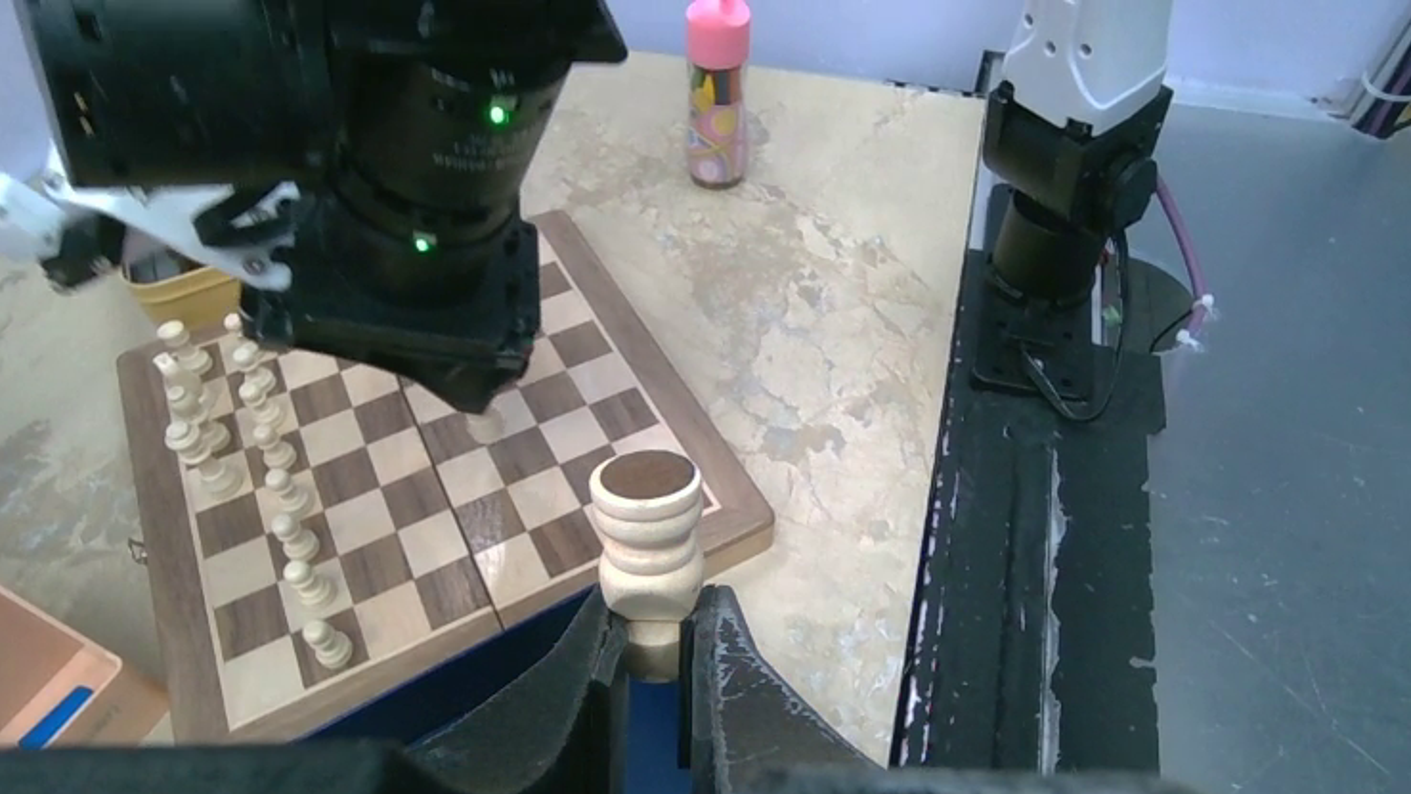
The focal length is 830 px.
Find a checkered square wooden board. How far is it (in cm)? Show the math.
Pixel: (448, 517)
Edges: (147, 564), (685, 388)
Size in the image = √((685 - 147)² + (564 - 388)²) = 566 px
True size ≈ 28.6 cm
Distance from the camera = focal length × true size / size in the image = 830 × 28.6 / 566 = 41.9 cm
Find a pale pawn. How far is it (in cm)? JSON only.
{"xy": [329, 641], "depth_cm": 35.7}
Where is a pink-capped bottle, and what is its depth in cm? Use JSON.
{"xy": [706, 46], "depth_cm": 53.2}
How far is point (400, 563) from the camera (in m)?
0.399
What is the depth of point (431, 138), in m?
0.213
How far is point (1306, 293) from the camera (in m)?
0.535
